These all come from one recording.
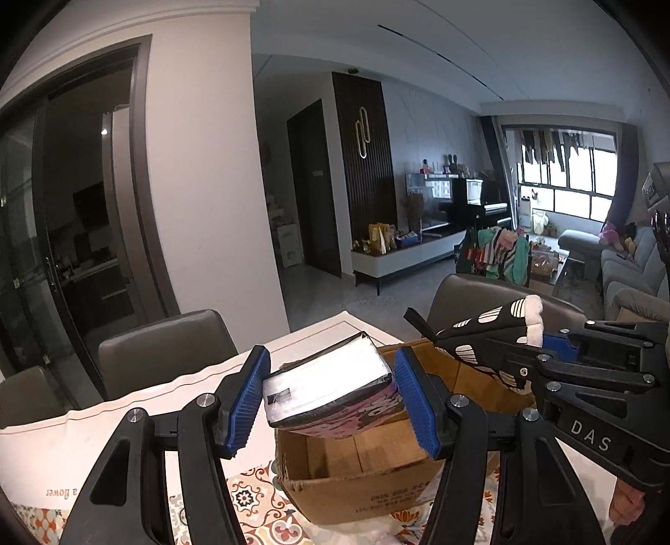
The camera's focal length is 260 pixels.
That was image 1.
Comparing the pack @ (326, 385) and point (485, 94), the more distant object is point (485, 94).
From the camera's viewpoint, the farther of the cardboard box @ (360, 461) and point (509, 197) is point (509, 197).
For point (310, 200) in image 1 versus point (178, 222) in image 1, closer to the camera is point (178, 222) in image 1.
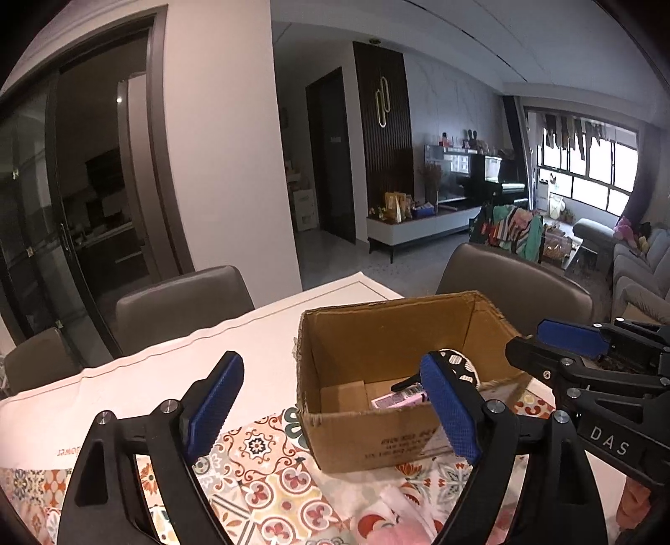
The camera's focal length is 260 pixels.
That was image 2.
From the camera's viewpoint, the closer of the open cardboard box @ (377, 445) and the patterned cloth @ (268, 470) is the open cardboard box.
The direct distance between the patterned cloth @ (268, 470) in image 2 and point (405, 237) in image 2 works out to 2.406 m.
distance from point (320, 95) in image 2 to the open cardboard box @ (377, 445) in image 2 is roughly 3.444 m
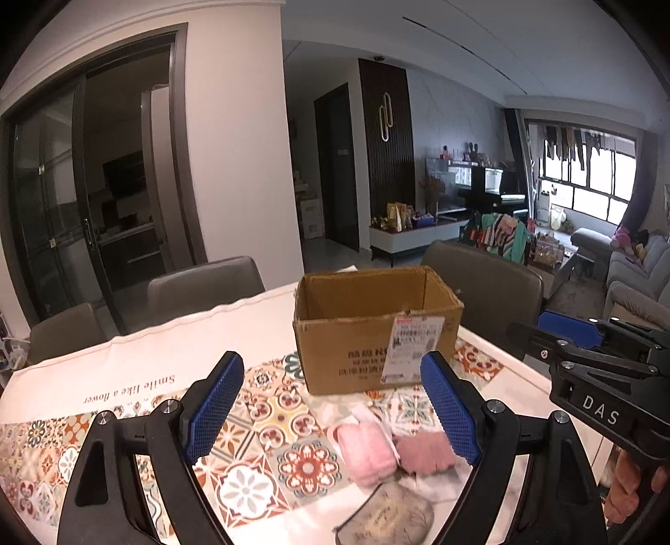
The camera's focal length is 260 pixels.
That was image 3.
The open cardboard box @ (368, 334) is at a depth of 0.332 m.
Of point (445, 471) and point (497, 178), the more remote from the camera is point (497, 178).
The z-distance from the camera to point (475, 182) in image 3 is 3.151 m.
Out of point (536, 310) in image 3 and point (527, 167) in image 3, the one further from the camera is point (527, 167) in image 3.
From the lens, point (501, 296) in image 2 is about 0.446 m away.
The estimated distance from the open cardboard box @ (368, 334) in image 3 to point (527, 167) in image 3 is 4.992 m.
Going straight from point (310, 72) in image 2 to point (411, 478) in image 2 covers 3.679 m.
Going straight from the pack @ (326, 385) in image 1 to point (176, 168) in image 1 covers 1.311 m.
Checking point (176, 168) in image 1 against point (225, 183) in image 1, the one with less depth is point (176, 168) in image 1.
